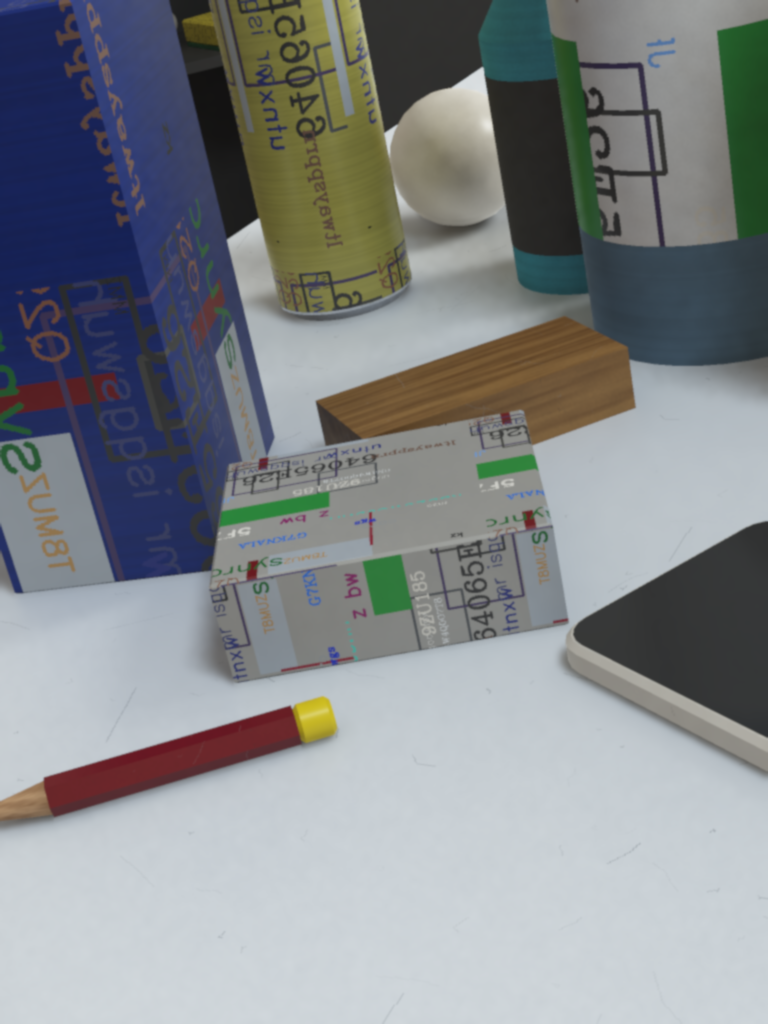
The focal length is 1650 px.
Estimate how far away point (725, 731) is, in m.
0.337
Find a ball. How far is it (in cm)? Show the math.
Position in the image: (448, 158)
Opposite edges: (433, 93), (454, 225)
Size in the image = sqrt((454 - 433)**2 + (225 - 93)**2) = 134 px
True size ~ 5.4 cm
Depth = focal length * true size / size in the image = 1650 * 5.4 / 134 = 66.5 cm
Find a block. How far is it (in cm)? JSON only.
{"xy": [493, 380], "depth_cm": 49.1}
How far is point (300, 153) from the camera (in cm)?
59.6
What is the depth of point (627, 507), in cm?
44.6
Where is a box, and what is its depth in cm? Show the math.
Position in the image: (384, 548)
Opposite edges: (211, 577), (550, 516)
Size in the image = sqrt((550 - 211)**2 + (577 - 516)**2) = 344 px
True size ~ 8.2 cm
Depth = focal length * true size / size in the image = 1650 * 8.2 / 344 = 39.3 cm
